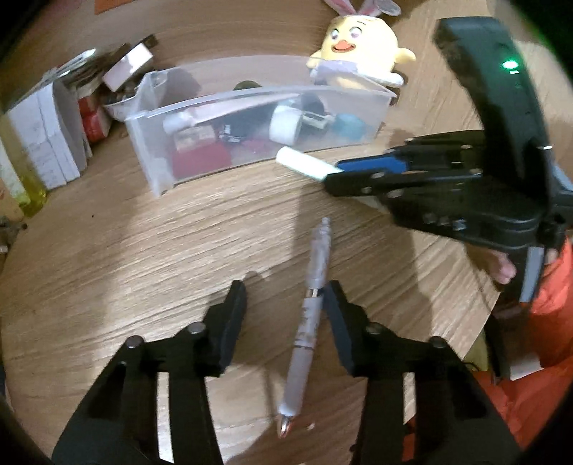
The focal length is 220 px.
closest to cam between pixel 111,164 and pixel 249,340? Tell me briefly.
Pixel 249,340 is nearer.
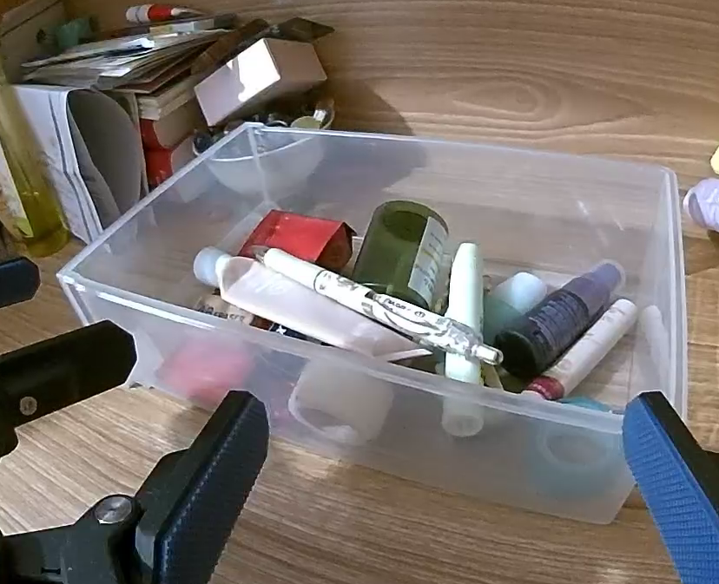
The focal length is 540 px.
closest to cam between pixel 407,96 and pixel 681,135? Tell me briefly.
Pixel 681,135 is nearer.
